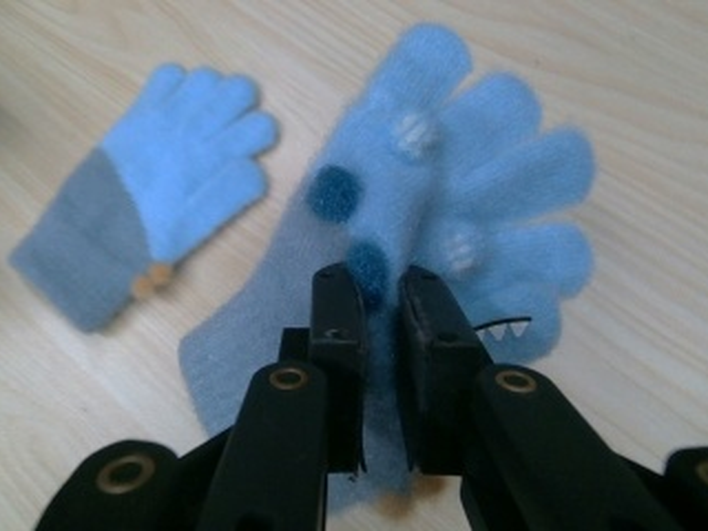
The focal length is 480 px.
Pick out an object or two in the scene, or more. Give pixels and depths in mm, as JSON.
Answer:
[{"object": "held glove", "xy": [421, 242], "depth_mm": 97}]

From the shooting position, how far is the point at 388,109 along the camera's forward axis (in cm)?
9.0

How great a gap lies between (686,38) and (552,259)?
205mm

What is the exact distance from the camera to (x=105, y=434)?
7.76 inches

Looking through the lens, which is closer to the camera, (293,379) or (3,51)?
(293,379)

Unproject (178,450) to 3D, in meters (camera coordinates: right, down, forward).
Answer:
(-0.073, 0.077, 0.195)

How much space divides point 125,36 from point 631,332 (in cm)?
28.2

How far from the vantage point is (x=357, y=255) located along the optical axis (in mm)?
90

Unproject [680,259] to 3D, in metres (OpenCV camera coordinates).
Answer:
(0.136, -0.002, 0.209)

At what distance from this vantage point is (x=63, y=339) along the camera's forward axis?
0.21m

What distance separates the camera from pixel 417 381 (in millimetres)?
78

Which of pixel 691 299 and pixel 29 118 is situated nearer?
pixel 691 299

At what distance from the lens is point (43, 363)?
0.20 m

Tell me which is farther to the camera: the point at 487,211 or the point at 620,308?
the point at 620,308

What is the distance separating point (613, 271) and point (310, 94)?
0.521 feet

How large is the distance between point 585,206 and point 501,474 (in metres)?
0.18

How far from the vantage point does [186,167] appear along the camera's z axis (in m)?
0.22

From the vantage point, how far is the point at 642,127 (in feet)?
0.74
